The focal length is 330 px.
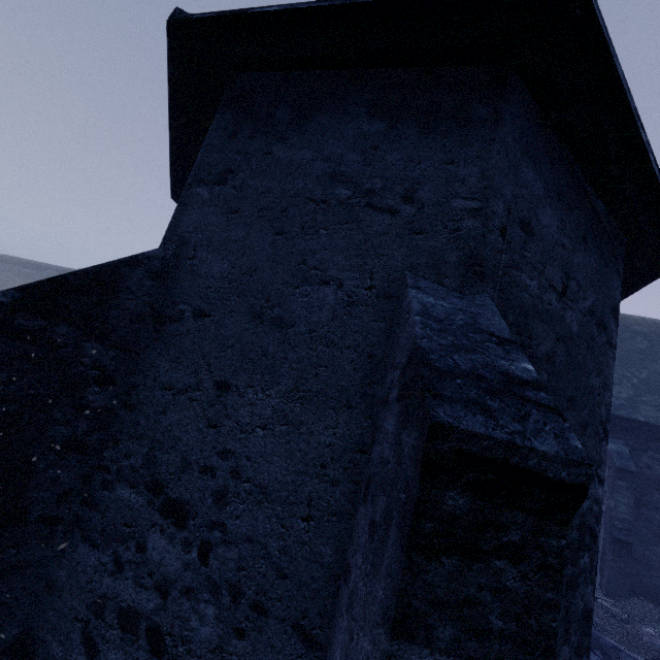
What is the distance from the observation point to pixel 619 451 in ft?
44.8

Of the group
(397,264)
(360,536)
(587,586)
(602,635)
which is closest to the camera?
(360,536)

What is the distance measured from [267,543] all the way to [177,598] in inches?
30.6

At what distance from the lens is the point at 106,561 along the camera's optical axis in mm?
2578

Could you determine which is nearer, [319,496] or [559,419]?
[559,419]

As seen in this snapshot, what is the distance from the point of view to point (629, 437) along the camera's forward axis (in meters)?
14.1

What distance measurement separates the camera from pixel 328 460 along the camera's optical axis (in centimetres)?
240

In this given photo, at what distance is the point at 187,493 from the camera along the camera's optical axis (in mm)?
2580

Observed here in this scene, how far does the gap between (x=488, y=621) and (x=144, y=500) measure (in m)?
2.52

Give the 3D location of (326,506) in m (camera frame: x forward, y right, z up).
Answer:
(2.32, -0.03, -1.24)

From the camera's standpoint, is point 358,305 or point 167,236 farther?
point 167,236

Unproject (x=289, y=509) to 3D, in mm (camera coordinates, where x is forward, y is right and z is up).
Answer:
(2373, -293, -1294)

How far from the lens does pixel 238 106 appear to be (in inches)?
145

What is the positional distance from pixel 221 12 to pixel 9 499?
14.8ft

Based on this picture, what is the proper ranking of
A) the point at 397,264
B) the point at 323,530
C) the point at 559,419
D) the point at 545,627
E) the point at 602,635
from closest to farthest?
the point at 545,627, the point at 559,419, the point at 323,530, the point at 397,264, the point at 602,635

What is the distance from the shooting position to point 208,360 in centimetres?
287

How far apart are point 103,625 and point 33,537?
0.86 m

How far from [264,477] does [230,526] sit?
419 mm

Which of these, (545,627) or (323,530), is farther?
(323,530)

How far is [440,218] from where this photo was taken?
8.98 feet

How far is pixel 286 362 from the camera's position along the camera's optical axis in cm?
270

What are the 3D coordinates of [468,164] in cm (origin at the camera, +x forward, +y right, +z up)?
(282, 118, 141)

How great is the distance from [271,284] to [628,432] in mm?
18018
